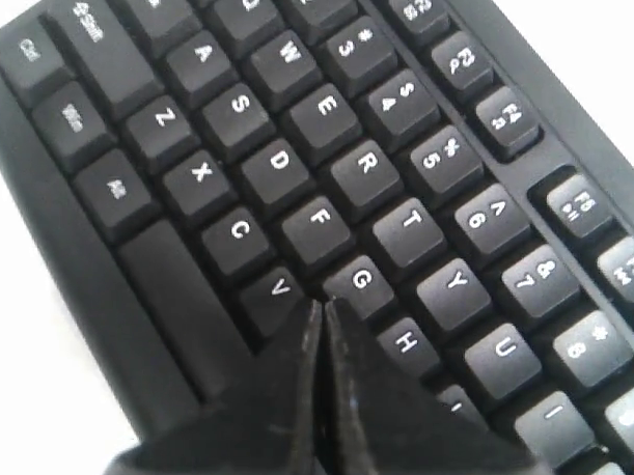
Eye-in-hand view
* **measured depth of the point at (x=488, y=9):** 140 millimeters
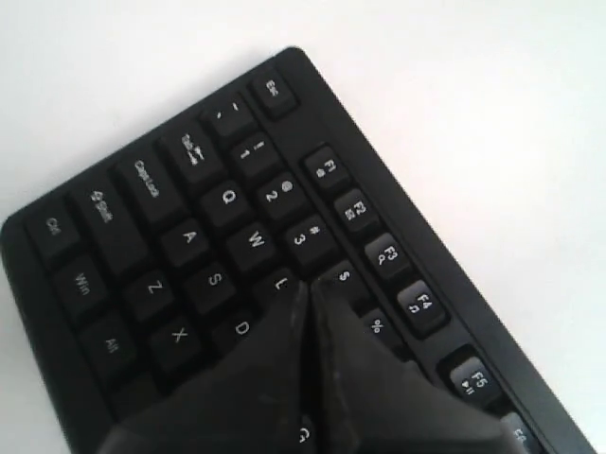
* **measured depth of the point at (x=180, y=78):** 203 millimeters
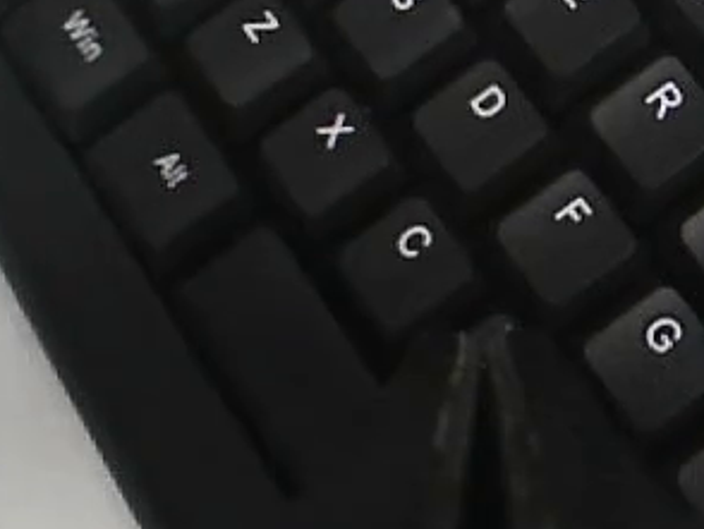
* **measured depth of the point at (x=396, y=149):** 159 millimeters
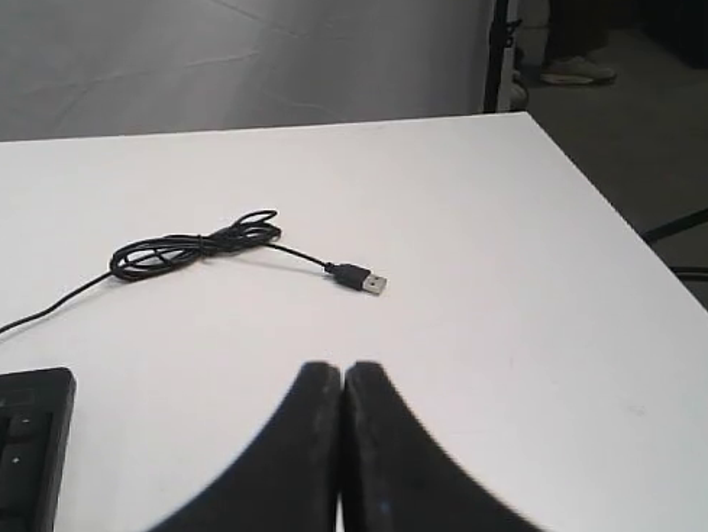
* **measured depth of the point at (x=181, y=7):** 1009 millimeters
